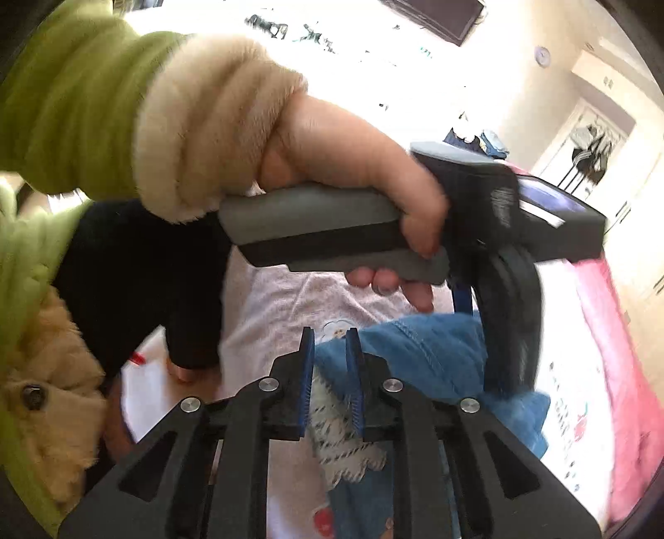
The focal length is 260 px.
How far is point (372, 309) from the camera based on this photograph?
0.696ft

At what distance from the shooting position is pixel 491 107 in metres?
1.617

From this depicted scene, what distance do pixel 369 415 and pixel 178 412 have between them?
60 mm

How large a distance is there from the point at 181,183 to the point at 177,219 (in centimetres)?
2.7

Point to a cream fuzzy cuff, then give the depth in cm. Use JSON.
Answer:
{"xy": [199, 124], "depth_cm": 8.0}

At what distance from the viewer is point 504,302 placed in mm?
86

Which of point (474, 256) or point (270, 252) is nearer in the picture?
point (474, 256)

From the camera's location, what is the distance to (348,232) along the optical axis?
4.39 inches

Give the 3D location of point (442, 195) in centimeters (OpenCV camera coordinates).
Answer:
(4.3, -3.0, 8.8)

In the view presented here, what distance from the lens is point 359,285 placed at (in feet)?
0.419

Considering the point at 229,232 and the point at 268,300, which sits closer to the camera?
the point at 229,232

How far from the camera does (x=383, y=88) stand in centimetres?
116.6

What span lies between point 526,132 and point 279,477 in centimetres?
331.9

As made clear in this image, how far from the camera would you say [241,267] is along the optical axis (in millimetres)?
235

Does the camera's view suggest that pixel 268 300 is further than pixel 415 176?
Yes

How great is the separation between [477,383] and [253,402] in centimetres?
15.3

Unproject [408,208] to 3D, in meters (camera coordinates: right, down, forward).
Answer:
(0.031, -0.026, 0.096)

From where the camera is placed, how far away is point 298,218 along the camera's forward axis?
0.109 meters

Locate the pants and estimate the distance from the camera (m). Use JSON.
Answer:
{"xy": [419, 352], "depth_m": 0.160}
